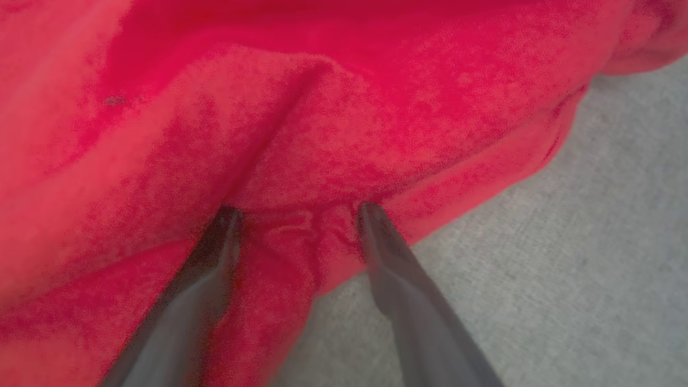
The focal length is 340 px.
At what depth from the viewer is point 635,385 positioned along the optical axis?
88 mm

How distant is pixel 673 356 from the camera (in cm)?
9.1

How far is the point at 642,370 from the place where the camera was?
8.9 centimetres

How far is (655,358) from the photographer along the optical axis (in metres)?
0.090

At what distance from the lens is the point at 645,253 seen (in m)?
0.094

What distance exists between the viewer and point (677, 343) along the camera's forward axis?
3.60 inches

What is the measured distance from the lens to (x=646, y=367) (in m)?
0.090
